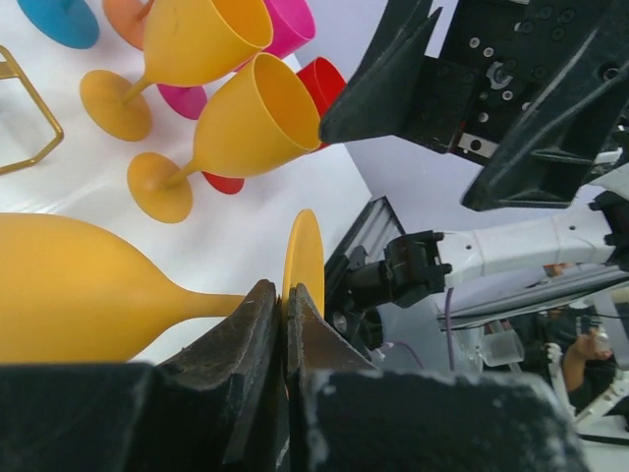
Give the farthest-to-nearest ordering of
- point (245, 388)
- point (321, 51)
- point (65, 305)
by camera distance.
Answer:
point (321, 51) > point (65, 305) > point (245, 388)

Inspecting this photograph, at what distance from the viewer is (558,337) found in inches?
59.77

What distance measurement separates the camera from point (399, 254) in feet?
1.864

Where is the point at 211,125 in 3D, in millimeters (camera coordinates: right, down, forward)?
(-80, -86, 329)

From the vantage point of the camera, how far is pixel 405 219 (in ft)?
2.986

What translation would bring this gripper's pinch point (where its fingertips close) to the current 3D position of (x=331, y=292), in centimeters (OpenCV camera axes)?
(3.4, 6.2, 45.7)

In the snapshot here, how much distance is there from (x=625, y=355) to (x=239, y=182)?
768mm

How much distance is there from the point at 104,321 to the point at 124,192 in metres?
0.250

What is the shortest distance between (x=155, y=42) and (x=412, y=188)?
639mm

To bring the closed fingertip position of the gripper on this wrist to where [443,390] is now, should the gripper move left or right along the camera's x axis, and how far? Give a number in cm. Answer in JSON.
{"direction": "right", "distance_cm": 2.0}

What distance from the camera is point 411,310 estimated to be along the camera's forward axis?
824 millimetres

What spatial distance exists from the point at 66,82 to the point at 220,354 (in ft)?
1.258

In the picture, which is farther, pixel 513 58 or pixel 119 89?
pixel 119 89

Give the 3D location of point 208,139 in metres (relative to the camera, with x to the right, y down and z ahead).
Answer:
(-0.084, -0.076, 0.334)

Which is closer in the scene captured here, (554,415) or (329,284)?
(554,415)

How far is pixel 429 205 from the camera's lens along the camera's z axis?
87.6 cm

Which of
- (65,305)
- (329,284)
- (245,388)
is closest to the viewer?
(245,388)

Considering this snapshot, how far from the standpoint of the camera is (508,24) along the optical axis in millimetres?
224

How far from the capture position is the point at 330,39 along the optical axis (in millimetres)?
800

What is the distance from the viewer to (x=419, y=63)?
9.74 inches

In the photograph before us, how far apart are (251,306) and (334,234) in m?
0.567

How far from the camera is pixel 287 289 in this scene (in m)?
0.134

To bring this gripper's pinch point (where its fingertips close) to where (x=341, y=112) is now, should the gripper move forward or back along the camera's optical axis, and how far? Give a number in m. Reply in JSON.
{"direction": "forward", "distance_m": 0.067}

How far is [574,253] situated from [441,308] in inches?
17.76

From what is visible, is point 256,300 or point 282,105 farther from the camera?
point 282,105

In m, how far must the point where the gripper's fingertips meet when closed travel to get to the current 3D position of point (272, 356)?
0.050

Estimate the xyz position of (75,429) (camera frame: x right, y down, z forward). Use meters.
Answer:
(-0.018, 0.014, 0.031)
